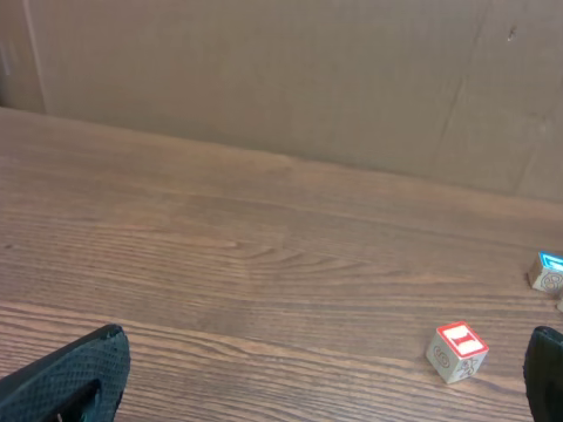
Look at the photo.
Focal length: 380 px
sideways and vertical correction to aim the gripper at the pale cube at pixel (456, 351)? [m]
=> 0.100 m right, then 0.142 m down
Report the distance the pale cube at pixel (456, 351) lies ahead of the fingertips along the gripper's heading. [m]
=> 0.135 m
